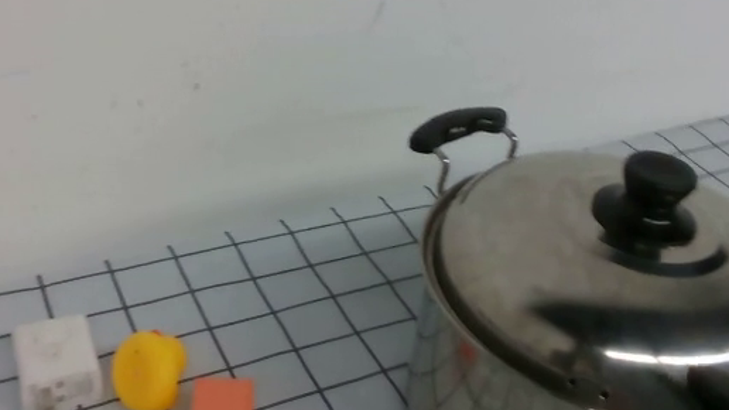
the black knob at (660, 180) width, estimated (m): 0.033
